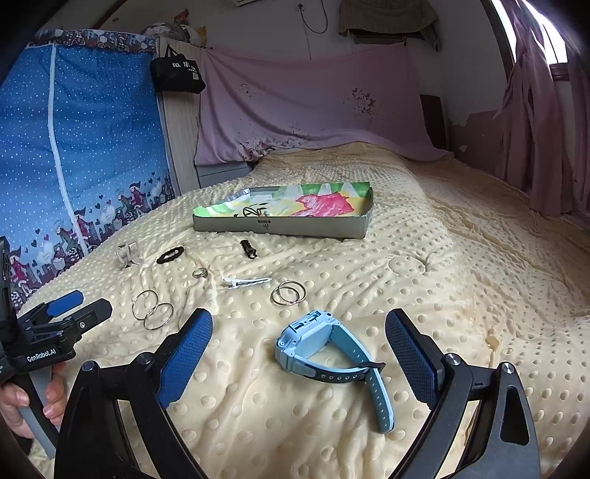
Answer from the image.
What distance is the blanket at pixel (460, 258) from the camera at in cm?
about 29.1 centimeters
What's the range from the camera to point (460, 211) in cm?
about 53.2 centimeters
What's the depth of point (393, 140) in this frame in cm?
about 141.5 centimeters
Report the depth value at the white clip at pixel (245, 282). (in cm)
about 26.6 centimeters
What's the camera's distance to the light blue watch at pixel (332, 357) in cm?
about 16.5 centimeters
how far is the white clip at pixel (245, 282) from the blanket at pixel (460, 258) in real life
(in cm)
about 32.4 centimeters
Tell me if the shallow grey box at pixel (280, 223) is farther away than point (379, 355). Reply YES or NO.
YES
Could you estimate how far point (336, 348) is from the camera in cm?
about 17.3 centimeters
